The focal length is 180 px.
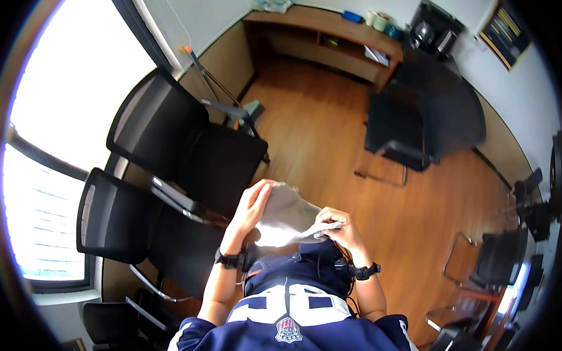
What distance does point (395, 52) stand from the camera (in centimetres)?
89.3

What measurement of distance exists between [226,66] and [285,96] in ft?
2.10

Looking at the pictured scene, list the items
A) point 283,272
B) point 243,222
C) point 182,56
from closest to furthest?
point 243,222 < point 283,272 < point 182,56

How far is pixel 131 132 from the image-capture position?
28.15 inches

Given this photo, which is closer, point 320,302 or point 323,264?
point 320,302

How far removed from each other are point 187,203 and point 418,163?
1.36 m

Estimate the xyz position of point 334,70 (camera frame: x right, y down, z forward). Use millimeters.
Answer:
(552, -1088, 1622)

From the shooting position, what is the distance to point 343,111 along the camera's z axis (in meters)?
1.52

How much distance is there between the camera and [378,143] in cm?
99.3

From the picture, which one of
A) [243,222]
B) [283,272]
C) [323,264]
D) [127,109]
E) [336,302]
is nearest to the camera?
[336,302]

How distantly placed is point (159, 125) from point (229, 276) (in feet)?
2.98

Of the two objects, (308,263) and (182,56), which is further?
(182,56)

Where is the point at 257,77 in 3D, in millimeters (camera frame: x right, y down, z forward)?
(-239, -991, 1662)

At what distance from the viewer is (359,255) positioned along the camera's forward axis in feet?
1.12

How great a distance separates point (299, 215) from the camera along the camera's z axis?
40.8cm

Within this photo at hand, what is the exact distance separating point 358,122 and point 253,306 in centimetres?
161.3

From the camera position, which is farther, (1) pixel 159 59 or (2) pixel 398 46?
(2) pixel 398 46

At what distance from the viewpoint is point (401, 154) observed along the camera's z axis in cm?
85.5

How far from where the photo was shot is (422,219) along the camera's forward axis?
1.19 m

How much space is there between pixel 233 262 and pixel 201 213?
58.5 cm

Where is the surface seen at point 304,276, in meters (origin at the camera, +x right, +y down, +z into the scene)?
(0.057, 0.246, 0.398)

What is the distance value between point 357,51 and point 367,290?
145.6 centimetres

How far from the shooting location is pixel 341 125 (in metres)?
1.52
